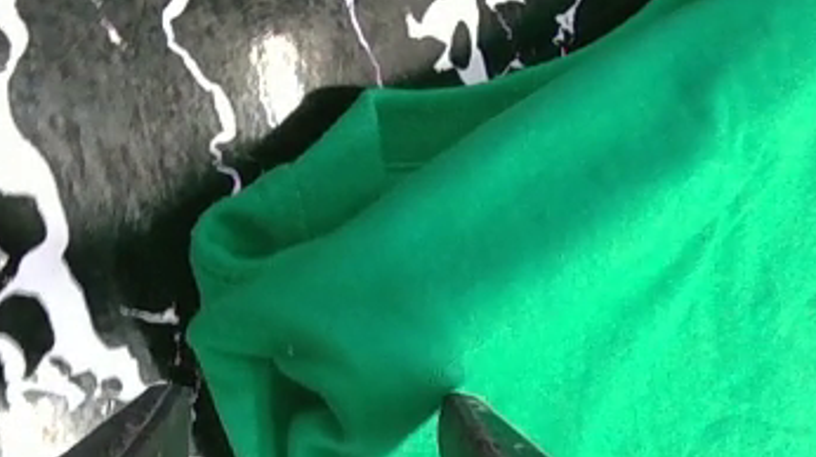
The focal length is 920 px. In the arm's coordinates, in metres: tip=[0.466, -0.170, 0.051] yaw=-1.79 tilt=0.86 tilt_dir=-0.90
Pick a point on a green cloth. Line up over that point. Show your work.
Green cloth: at (656, 243)
Where the gripper would land: (273, 398)
Gap right in the picture ≈ 0.078 m
Gap up in the picture ≈ 0.022 m
Picture right, in the arm's axes = (cos(yaw), sin(yaw)) = (cos(-1.79), sin(-1.79)) = (-0.217, -0.976)
Picture up, in the arm's axes = (-sin(yaw), cos(yaw)) = (0.976, -0.217)
Move = gap right * picture right + gap up * picture up = 0.078 * (-0.217, -0.976) + 0.022 * (0.976, -0.217) = (0.005, -0.081) m
Goal = tip + move = (0.466, -0.170) + (0.005, -0.081) = (0.471, -0.251) m
Distance to move = sqrt(0.005^2 + (-0.081)^2) = 0.081 m
Already lined up (within 0.02 m)? 0.081 >= 0.02, so no
